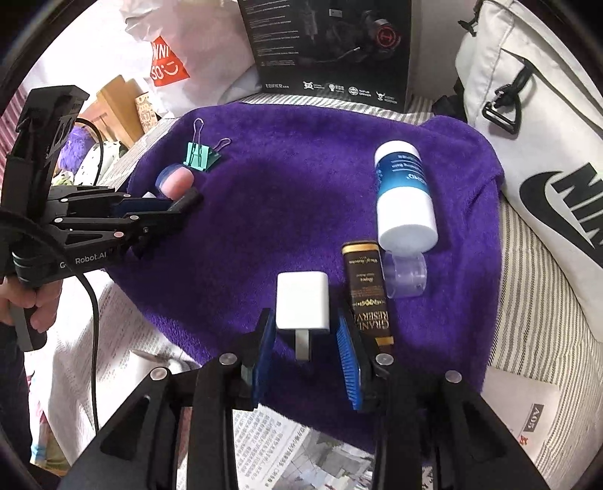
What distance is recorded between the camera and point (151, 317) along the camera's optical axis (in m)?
0.111

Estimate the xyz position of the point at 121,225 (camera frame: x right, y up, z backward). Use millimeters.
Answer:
(-122, 20, -117)

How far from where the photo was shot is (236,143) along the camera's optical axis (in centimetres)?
22.4

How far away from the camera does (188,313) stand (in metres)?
0.140

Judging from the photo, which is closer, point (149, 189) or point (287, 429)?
point (287, 429)

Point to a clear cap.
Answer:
[405,273]

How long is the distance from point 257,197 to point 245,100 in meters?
0.226

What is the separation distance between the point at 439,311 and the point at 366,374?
79mm

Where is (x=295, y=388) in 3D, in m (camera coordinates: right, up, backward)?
(-0.006, -0.069, -0.107)

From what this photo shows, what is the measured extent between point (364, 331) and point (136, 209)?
0.198 m

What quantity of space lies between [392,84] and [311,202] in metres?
0.185

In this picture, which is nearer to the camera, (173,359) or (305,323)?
(305,323)

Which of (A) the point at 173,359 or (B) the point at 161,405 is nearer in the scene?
(B) the point at 161,405

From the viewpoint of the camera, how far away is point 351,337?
0.291 ft

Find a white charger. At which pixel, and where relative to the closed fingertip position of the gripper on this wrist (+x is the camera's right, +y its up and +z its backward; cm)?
(302, 298), offset (-0.3, 1.6, 1.8)

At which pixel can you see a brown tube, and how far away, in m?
[368, 290], 0.124 m

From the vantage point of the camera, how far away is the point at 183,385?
0.211 ft

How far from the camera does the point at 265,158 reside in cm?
20.3

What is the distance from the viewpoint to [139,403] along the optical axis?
0.047 m

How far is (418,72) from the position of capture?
8.81 inches
